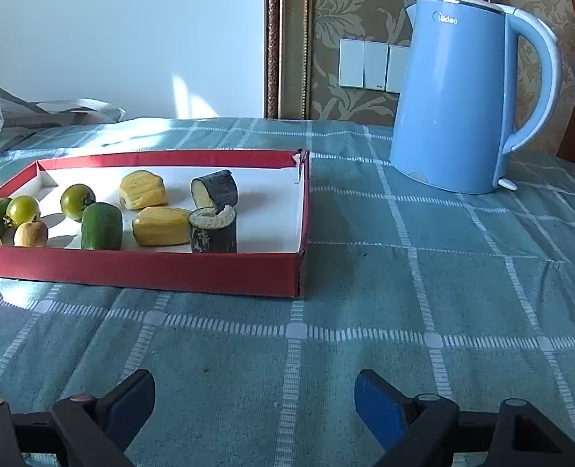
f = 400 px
Q1. How far would I have to move to get from the blue kettle near x=461, y=95 to the spot at pixel x=463, y=303 in a straight line? In meters, please.
A1. 0.258 m

Q2. How far would I have to move to get from the shallow red tray near x=130, y=269 to the spot at pixel x=183, y=387 in a straight line? In meters, please.
A2. 0.095 m

Q3. How far would I have to move to get from the spot at pixel x=4, y=350 to the spot at pixel x=61, y=258 in a straight line? In meters, please.
A3. 0.078 m

Q4. How far would I have to move to get from the spot at pixel x=203, y=28 to the spot at pixel x=541, y=183 in a straight line? In meters, please.
A4. 0.659 m

Q5. For the blue kettle near x=461, y=95 and the spot at pixel x=463, y=303, whose distance to the camera is larger?
A5. The blue kettle near x=461, y=95

Q6. The shallow red tray near x=130, y=269 closer than 0.4 m to the lens?
A6. Yes

Q7. Which is the more faraway one, the spot at pixel x=183, y=387 or the spot at pixel x=61, y=258?
A7. The spot at pixel x=61, y=258

Q8. Give me the depth of the spot at pixel x=541, y=183. In meters, please.
A8. 0.504 m

